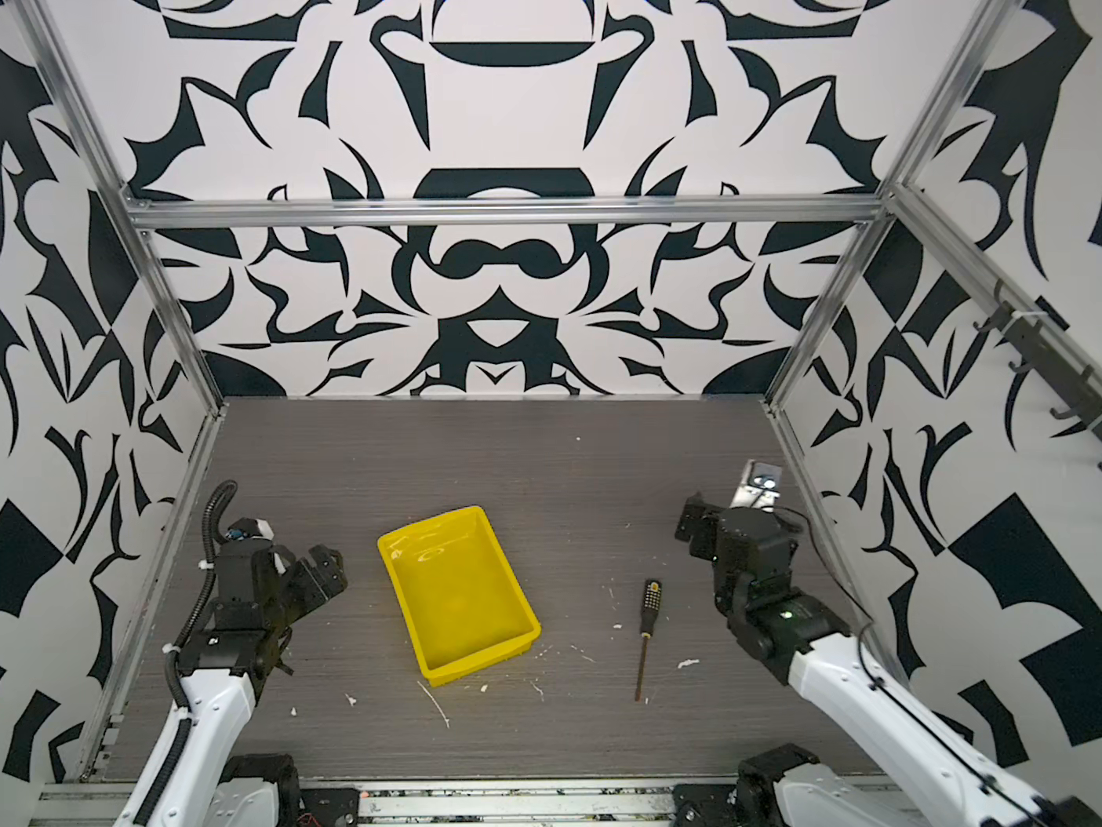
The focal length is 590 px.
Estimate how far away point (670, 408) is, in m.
1.255
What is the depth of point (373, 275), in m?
1.066
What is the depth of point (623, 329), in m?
1.158
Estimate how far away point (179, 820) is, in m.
0.442
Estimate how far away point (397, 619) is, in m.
0.854
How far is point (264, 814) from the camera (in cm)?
62.6
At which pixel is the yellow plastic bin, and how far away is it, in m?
(462, 606), 0.955 m
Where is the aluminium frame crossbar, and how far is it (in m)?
(129, 212), 0.935 m
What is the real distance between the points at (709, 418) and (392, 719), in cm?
87.2
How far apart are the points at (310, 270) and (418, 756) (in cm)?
80.5
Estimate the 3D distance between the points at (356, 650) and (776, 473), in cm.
63.5
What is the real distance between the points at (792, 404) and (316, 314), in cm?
99.1
